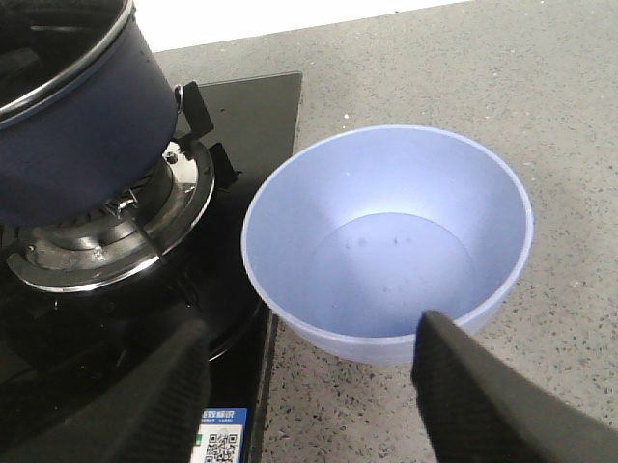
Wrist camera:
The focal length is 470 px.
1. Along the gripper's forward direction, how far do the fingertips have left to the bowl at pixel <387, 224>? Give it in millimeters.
205
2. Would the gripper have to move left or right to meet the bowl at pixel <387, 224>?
right
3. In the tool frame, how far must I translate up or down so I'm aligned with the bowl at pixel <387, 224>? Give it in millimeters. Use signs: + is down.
45
